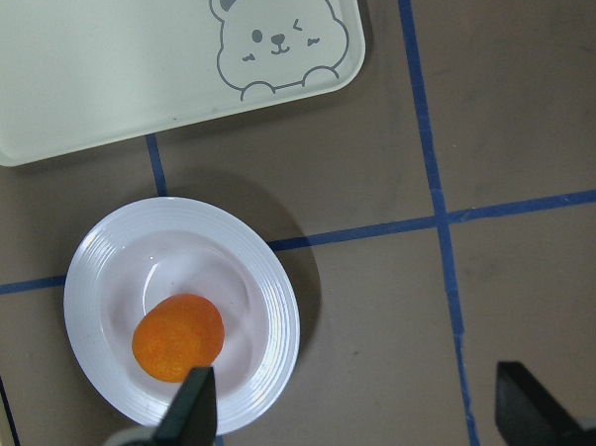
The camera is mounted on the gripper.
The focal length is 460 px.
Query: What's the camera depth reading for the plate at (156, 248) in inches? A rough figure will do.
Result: ~16 inches
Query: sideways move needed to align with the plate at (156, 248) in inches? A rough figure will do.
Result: 6 inches to the left
